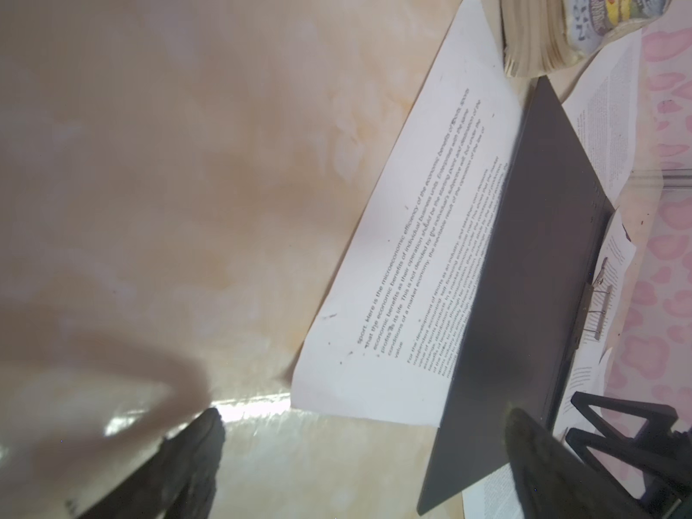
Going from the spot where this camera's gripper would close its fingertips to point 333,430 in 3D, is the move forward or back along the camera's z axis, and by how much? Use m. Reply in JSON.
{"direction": "forward", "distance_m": 0.050}

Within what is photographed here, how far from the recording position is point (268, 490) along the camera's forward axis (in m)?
0.127

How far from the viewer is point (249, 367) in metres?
0.112

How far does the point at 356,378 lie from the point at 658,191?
2.622ft

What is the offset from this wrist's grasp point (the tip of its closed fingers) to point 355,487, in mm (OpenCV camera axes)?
(1, 68, 68)

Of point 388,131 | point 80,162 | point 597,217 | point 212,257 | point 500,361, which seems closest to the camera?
point 80,162

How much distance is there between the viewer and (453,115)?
6.10 inches

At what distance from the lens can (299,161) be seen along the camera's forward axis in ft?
0.359

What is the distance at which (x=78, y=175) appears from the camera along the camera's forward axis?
77 millimetres

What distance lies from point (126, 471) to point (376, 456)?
12.3 centimetres

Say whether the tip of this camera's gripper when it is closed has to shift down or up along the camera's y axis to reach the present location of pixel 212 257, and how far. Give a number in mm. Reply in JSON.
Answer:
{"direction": "up", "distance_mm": 51}

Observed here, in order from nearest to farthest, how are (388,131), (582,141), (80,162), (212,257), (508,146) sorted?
(80,162) < (212,257) < (388,131) < (508,146) < (582,141)

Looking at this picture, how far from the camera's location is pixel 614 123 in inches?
12.70

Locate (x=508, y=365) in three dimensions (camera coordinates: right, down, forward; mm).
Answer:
(149, 91, 257)

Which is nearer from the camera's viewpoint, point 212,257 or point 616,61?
point 212,257

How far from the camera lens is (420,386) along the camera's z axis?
182 millimetres

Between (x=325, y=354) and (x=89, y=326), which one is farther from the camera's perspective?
(x=325, y=354)

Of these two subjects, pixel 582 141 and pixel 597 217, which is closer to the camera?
pixel 582 141

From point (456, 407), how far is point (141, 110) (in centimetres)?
23.7

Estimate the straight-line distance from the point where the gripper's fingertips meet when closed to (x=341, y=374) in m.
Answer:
0.046

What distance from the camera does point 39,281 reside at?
0.076 metres

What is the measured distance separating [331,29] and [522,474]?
0.499 feet

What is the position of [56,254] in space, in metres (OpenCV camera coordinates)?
(-0.072, -0.001, 0.077)

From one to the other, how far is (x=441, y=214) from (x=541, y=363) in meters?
0.259

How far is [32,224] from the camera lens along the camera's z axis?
74 millimetres

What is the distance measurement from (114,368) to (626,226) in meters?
0.656

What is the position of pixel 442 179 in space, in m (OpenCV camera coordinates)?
(0.054, -0.041, 0.159)
